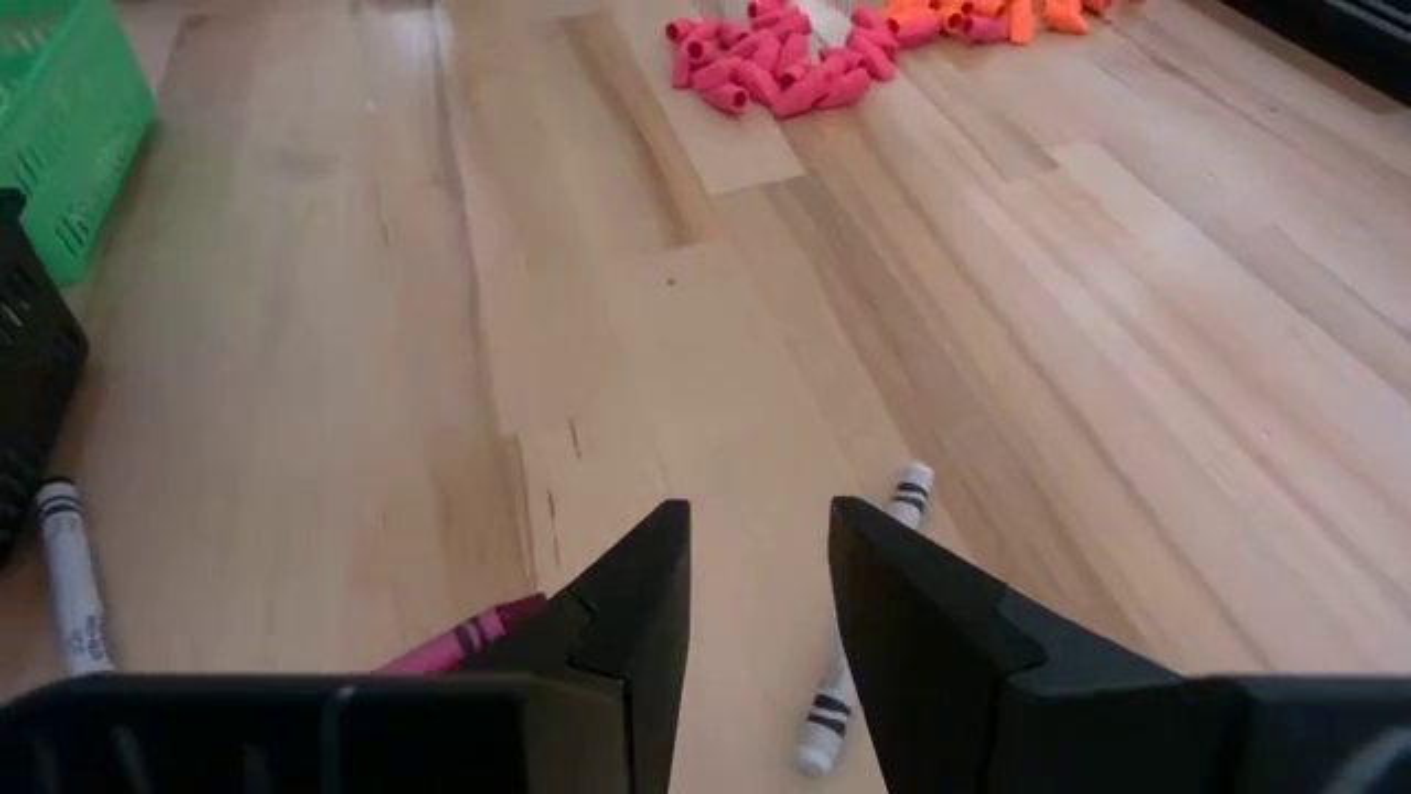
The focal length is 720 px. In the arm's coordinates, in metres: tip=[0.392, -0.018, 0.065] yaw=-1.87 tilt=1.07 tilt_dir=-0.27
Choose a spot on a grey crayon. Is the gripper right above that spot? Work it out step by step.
Grey crayon: pixel (825, 733)
Where the gripper would land: (762, 687)
Gap right in the picture: about 0.014 m
Gap up in the picture: about -0.010 m
Picture right, in the arm's axes = (cos(yaw), sin(yaw)) = (cos(-1.87), sin(-1.87)) = (-0.295, -0.956)
Picture up, in the arm's axes = (-sin(yaw), cos(yaw)) = (0.956, -0.295)
Move = gap right * picture right + gap up * picture up = 0.014 * (-0.295, -0.956) + (-0.010) * (0.956, -0.295) = (-0.014, -0.010) m
New position = tip + move = (0.392, -0.018) + (-0.014, -0.010) = (0.378, -0.028) m
Length of the move = sqrt((-0.014)^2 + (-0.010)^2) = 0.017 m
Lined up (within 0.02 m)? 0.017 < 0.02, so yes
